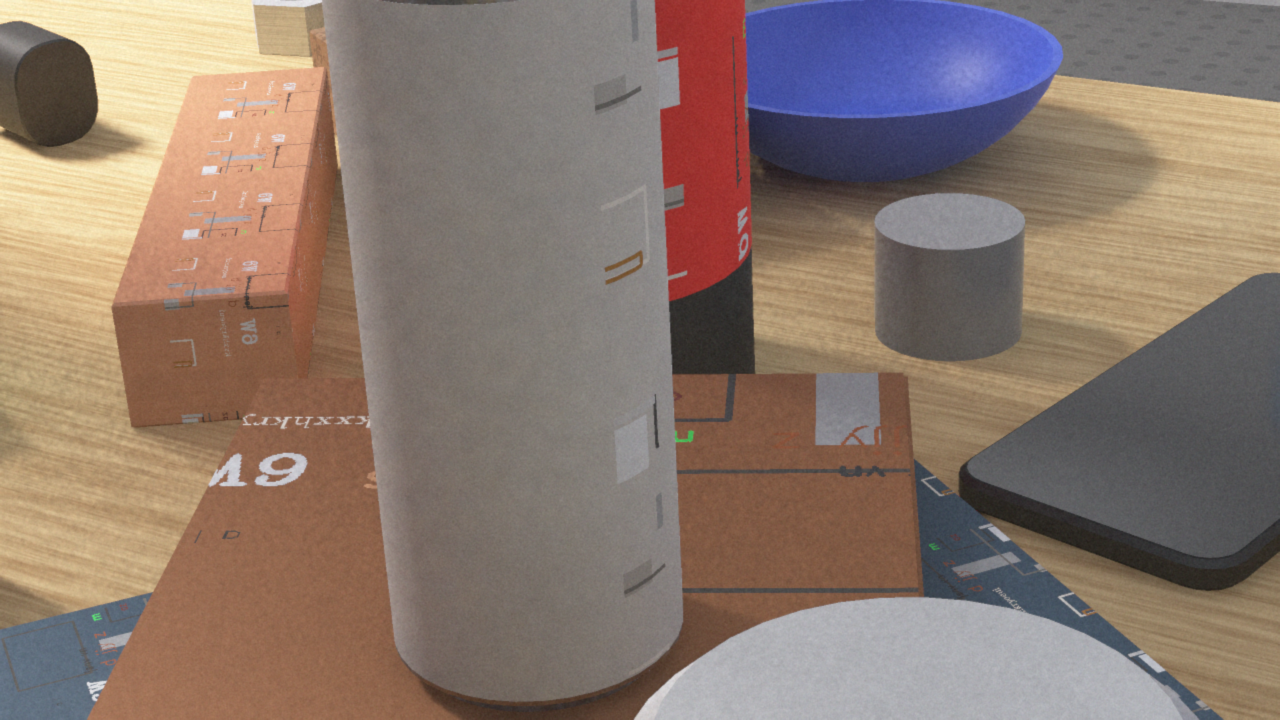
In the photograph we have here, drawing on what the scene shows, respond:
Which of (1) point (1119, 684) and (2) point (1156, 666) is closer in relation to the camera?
(1) point (1119, 684)

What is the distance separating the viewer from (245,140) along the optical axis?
2.226 feet

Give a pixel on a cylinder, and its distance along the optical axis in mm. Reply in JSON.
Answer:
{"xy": [949, 276], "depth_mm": 588}

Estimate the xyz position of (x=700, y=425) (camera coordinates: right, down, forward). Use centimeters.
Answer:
(1.3, 1.4, 48.2)

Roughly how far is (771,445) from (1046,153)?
0.30m

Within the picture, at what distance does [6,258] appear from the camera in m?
0.70

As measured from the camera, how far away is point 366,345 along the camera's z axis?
36.9 centimetres

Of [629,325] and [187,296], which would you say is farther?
[187,296]

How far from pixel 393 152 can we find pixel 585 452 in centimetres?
5.9

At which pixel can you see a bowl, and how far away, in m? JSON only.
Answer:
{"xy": [889, 78], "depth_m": 0.781}

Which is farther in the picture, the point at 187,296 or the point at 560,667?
the point at 187,296

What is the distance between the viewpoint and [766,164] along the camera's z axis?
74.1cm

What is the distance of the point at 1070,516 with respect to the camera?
1.657 ft

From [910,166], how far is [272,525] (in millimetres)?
310

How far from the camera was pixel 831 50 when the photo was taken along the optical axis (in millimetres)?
786

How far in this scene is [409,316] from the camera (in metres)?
0.35

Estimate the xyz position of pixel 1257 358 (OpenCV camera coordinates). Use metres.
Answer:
(0.160, 0.000, 0.572)

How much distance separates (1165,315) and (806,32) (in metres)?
0.22

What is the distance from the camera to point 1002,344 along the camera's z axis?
601 mm
